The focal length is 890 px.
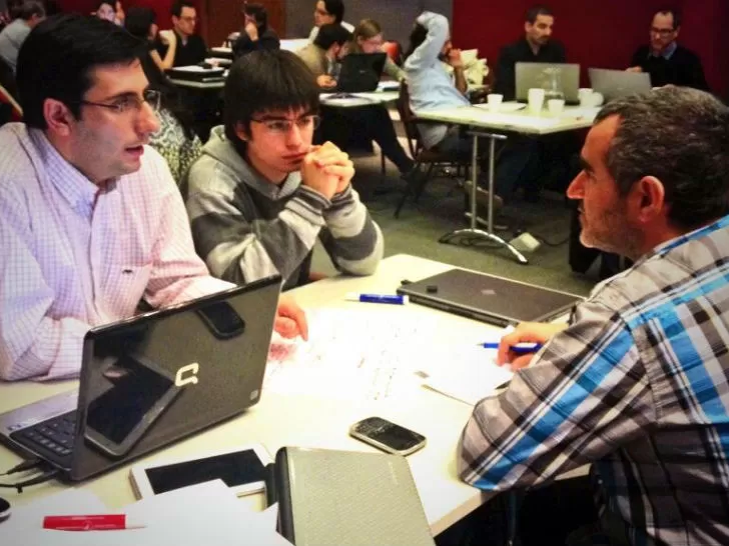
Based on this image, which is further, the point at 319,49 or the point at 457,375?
the point at 319,49

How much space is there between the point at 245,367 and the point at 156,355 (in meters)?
0.24

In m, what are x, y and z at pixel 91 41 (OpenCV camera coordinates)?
(-0.54, -0.46, 1.73)

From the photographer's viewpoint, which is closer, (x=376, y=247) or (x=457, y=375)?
(x=457, y=375)

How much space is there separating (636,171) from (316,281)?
1.11 m

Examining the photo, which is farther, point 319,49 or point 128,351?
point 319,49

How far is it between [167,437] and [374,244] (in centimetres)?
101

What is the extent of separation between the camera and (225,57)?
8.55m

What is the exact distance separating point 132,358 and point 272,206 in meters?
1.12

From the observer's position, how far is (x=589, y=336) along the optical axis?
51.0 inches

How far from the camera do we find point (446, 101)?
5.76 meters

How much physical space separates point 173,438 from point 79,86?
0.75 m

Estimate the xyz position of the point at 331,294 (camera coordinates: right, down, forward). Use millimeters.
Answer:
(-80, 53, 2172)

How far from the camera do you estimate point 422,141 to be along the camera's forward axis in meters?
5.92

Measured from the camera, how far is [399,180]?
23.7 feet

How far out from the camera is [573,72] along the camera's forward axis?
552 centimetres

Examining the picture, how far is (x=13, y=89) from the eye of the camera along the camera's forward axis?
16.2ft

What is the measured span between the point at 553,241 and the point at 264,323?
4223 mm

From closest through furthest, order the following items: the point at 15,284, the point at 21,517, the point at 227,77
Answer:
the point at 21,517
the point at 15,284
the point at 227,77

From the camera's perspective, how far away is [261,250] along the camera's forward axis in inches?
83.7

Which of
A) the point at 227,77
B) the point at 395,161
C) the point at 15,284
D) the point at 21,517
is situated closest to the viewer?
the point at 21,517

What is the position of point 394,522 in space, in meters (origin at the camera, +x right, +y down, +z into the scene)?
(0.04, 0.33, 1.18)

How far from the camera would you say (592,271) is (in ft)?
16.0
